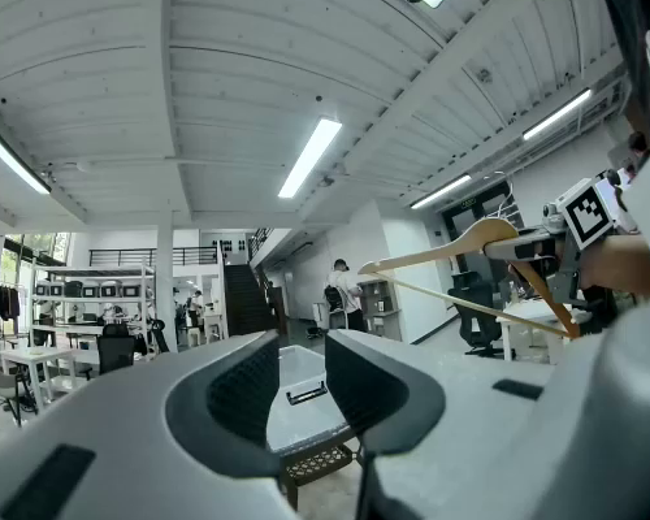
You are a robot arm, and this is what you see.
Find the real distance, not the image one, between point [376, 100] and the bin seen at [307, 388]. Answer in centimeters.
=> 217.6 centimeters.
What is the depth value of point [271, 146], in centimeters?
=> 181.9 centimeters.
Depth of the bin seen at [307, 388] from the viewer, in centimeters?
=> 70.7 centimeters.
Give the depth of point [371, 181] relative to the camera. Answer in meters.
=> 2.878 meters.
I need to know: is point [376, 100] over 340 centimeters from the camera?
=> Nope.
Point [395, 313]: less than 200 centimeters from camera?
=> Nope.
